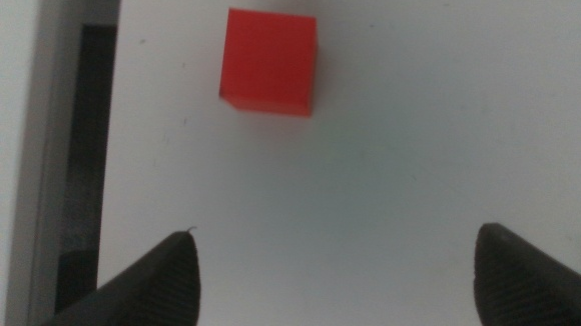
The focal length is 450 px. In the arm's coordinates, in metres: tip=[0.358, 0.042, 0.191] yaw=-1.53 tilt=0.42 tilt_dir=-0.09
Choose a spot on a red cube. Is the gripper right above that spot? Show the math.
Red cube: pixel (268, 61)
Spot straight below the gripper: (313, 208)
Error right in the image ≈ -0.024 m
Error up in the image ≈ 0.087 m
Image right, in the arm's axes = (cos(yaw), sin(yaw)) = (cos(-1.53), sin(-1.53)) = (0.041, -0.999)
Image up, in the arm's axes = (-sin(yaw), cos(yaw)) = (0.999, 0.041)
Move = error right × image right + error up × image up = -0.024 × (0.041, -0.999) + 0.087 × (0.999, 0.041) = (0.086, 0.028) m
New position = tip + move = (0.358, 0.042) + (0.086, 0.028) = (0.444, 0.070) m
Distance to move = √(0.086² + 0.028²) = 0.090 m
Lined up (within 0.02 m)? 0.090 ≥ 0.02, so no
